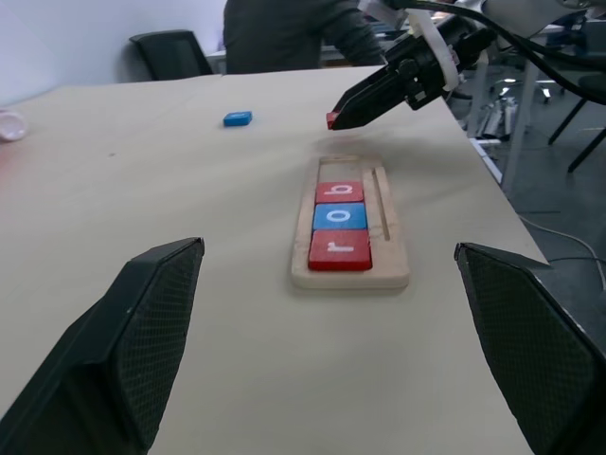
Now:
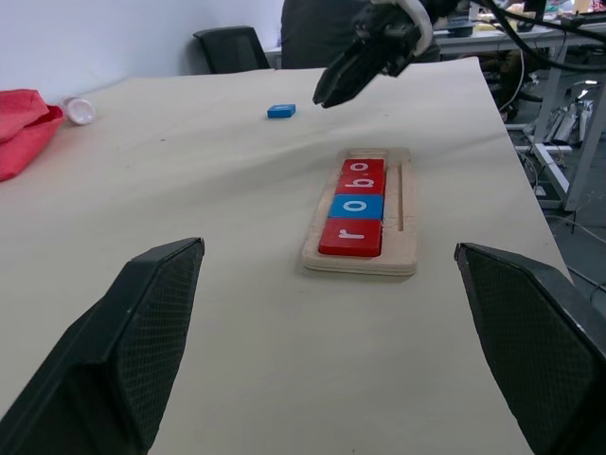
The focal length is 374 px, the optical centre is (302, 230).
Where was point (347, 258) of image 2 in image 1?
[341, 272]
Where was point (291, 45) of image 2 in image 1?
[235, 48]
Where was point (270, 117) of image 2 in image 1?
[226, 125]
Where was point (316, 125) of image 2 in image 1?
[277, 132]
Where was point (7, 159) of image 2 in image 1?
out of view
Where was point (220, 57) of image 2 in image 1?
[160, 62]
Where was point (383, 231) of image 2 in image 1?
[371, 242]
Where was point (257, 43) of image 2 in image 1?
[197, 47]
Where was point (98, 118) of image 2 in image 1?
[30, 133]
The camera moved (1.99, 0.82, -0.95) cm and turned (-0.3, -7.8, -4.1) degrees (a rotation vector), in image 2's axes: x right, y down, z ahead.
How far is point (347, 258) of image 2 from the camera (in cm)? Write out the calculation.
In image 1: (341, 272)
Lens distortion: small
Corrected for the turn = (341, 272) rotated by (0.3, 7.8, 4.1) degrees = (390, 276)
Disparity in x = 390 - 347 = 43 px
Pixels from centre = 390 - 302 = 88 px
Depth = (focal length * move right - pixels from centre * move ahead) / disparity = (374 * 1.99 - 88 * (-0.95)) / 43 = (744.26 - (-83.6)) / 43 = 827.86 / 43 = 19.3 cm
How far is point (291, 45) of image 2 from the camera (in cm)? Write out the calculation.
In image 1: (235, 48)
Lens distortion: small
Corrected for the turn = (235, 48) rotated by (0.3, 7.8, 4.1) degrees = (300, 45)
Disparity in x = 300 - 291 = 9 px, too small to triangulate
Depth ≈ 101.5 cm
